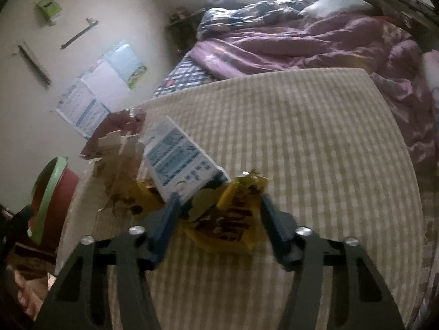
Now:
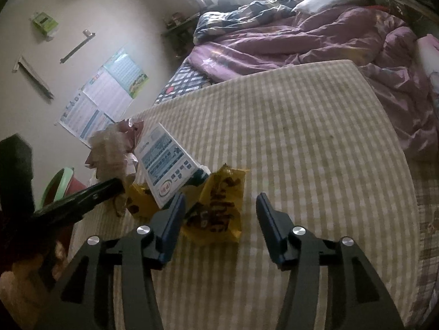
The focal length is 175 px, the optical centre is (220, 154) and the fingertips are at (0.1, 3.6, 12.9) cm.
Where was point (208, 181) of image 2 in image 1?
[231, 186]
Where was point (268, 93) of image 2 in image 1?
[284, 94]
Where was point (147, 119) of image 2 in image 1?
[149, 111]
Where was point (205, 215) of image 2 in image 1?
[220, 222]
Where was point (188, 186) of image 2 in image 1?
[205, 189]
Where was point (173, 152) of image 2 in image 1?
[186, 150]
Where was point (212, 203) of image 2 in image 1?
[229, 209]
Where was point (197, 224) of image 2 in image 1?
[208, 229]
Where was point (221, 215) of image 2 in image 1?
[235, 222]
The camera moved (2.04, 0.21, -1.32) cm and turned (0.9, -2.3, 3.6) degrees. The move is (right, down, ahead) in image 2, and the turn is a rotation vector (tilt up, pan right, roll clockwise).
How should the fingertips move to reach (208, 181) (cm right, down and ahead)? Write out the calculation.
In image 1: (231, 186)
Lens distortion: small
Without the rotation = (231, 186) rotated by (-0.9, 2.3, -3.6) degrees = (240, 188)
Shift in x = 240 - 208 = 32 px
Pixels from centre = 240 - 220 = 20 px
Depth = (focal length * move right - pixels from centre * move ahead) / shift = (175 * 2.04 - 20 * (-1.32)) / 32 = (357 - (-26.4)) / 32 = 383.4 / 32 = 12.0 cm
Right of the camera = (x - centre x) * depth / focal length = (208 - 220) * 12.0 / 175 = -0.8 cm
Down from the camera = (y - centre y) * depth / focal length = (181 - 154) * 12.0 / 175 = 1.9 cm
Offset = (right, down, depth) - fingertips = (-0.8, 1.9, 12.0) - (0.1, 3.6, 12.9) = (-0.9, -1.7, -0.9) cm
Would closing now pinch that exact spot? no
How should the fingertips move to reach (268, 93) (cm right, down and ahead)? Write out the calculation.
In image 1: (284, 94)
Lens distortion: too large to triangulate
Estimated depth: about 21.1 cm
Right of the camera: about 6.3 cm
Down from the camera: about -7.9 cm
Offset = (right, down, depth) - fingertips = (6.3, -7.9, 21.1) - (0.1, 3.6, 12.9) = (6.2, -11.5, 8.2) cm
Would closing now pinch that exact spot? no
